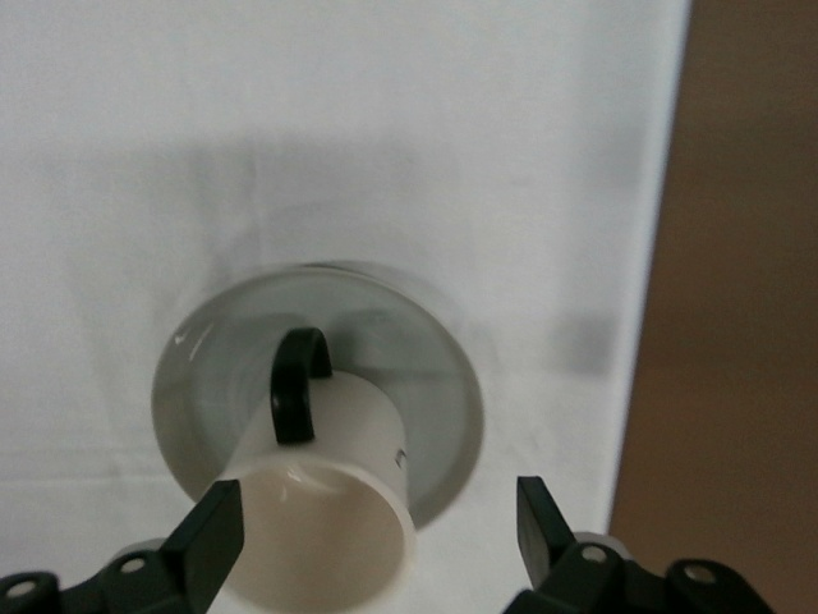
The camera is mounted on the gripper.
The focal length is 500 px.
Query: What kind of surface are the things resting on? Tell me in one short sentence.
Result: They are resting on a surface covered with a white cloth.
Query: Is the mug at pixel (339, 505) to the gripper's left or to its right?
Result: Left
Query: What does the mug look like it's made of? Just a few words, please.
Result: Glazed ceramic, it seems
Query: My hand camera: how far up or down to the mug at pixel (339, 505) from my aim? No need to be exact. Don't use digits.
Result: Six centimetres down
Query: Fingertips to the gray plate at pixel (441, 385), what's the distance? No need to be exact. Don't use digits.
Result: Eleven centimetres
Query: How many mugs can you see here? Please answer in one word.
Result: One
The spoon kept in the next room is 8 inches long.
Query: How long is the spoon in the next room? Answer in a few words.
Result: 8 inches
